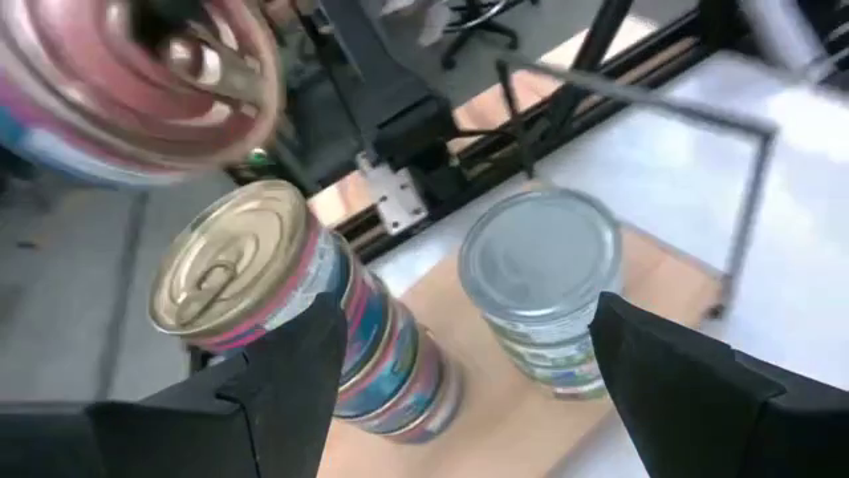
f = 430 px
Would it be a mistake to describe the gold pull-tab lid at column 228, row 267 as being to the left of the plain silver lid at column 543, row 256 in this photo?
no

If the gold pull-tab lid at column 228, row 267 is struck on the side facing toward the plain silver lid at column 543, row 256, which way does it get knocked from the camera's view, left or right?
left

